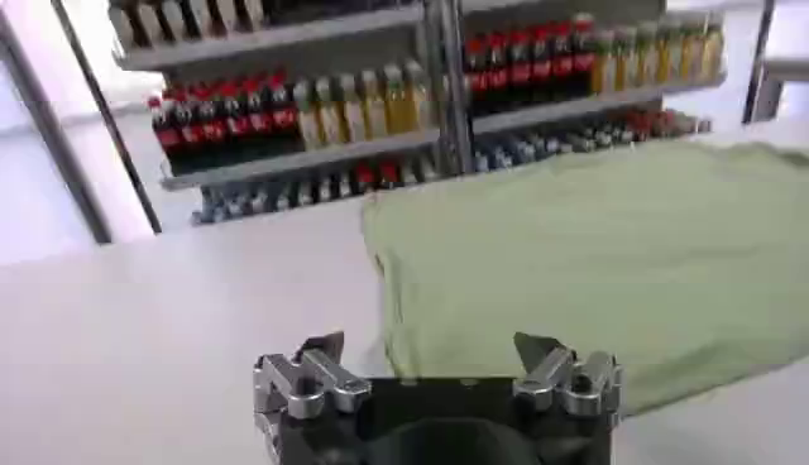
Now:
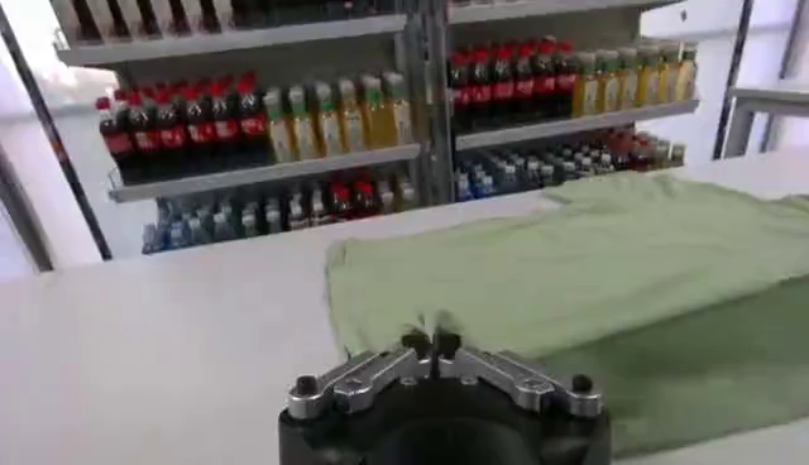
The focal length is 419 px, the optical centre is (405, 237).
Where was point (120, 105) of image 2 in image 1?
[168, 103]
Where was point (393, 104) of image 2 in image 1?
[413, 91]
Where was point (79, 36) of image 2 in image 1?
[132, 42]
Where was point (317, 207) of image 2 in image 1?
[345, 192]
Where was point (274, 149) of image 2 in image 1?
[304, 138]
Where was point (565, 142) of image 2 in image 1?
[586, 122]
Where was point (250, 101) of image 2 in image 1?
[281, 95]
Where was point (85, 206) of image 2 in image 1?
[142, 195]
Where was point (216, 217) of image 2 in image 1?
[254, 203]
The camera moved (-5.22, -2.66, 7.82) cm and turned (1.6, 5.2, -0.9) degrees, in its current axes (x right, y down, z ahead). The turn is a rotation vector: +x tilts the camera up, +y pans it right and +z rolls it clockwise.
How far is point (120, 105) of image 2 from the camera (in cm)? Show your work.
Match in image 1: (168, 103)
Lens distortion: small
Without the rotation = (168, 103) rotated by (-1.6, -5.2, 0.9) degrees = (120, 104)
Parallax in y = 104 - 105 = -1 px, too small to triangulate
Depth: about 111.9 cm
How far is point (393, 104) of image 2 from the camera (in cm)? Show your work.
Match in image 1: (413, 91)
Lens distortion: small
Without the rotation = (413, 91) rotated by (-1.6, -5.2, 0.9) degrees = (377, 104)
Parallax in x = 377 - 393 = -16 px
Pixels from centre = 377 - 405 = -28 px
Depth = (focal length * move right - pixels from centre * move ahead) / parallax = (419 * (-5.22) - (-28) * 7.82) / (-16) = (-2187.18 - (-218.96)) / (-16) = -1968.22 / (-16) = 123.0 cm
